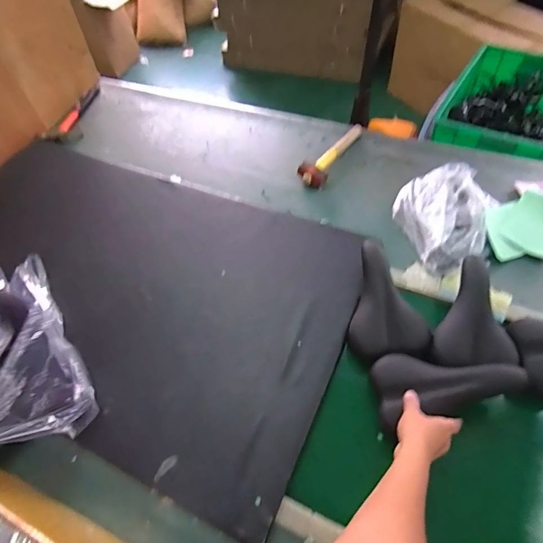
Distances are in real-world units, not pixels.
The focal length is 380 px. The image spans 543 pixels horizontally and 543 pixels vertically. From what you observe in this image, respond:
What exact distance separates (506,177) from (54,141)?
55.43 inches

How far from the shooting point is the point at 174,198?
1.08 m

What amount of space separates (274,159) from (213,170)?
0.621 feet

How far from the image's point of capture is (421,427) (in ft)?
1.99

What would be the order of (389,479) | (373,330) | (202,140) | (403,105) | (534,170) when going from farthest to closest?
(403,105) > (202,140) > (534,170) > (373,330) > (389,479)

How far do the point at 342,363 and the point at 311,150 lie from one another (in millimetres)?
673

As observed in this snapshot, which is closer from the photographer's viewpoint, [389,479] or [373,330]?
[389,479]

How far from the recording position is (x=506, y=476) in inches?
37.35

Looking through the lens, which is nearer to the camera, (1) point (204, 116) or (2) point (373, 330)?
(2) point (373, 330)

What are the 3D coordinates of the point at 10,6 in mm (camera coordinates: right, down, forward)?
(-782, -794, 1146)

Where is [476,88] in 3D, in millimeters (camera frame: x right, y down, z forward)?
(768, -685, 1433)

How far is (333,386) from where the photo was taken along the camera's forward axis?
0.78 m

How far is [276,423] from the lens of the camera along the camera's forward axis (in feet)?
2.42

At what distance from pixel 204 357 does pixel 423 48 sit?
7.123ft

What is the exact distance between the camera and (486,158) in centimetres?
109.3

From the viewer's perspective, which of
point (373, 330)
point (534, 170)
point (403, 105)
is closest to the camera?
point (373, 330)

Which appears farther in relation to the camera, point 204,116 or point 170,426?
point 204,116

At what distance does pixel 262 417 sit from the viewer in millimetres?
747

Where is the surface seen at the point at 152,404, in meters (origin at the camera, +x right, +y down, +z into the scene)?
(-0.244, 0.272, 0.784)

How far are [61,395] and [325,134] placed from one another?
991mm

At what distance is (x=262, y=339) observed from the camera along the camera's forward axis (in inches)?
32.63

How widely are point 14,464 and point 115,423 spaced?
0.18 meters

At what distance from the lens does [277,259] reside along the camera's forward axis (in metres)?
0.96
